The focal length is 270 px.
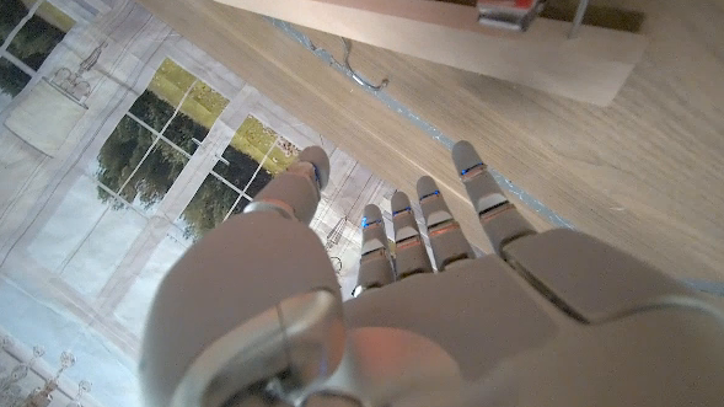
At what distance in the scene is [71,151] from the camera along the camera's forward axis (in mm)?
506

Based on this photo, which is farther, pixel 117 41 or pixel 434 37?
pixel 117 41

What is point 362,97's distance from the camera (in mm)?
309

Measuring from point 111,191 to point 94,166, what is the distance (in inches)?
2.20

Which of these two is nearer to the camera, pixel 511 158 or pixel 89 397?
pixel 511 158

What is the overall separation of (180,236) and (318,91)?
362 mm

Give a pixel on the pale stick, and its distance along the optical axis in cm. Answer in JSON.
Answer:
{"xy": [435, 38], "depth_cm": 16.2}

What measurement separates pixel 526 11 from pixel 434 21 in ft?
0.236

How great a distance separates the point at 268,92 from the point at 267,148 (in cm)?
9.3

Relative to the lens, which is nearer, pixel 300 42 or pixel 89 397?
pixel 300 42

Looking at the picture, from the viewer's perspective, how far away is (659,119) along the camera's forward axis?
0.140 m

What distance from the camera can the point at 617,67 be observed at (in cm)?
11.8

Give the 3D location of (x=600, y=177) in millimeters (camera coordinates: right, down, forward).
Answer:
(164, -16, 194)

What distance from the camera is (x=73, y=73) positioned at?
0.525 m

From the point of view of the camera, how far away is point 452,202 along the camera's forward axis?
404 mm

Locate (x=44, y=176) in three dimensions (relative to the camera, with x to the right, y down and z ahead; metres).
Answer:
(-0.593, -0.046, 0.498)

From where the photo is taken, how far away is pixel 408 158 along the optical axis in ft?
1.220

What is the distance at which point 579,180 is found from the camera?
0.208 meters
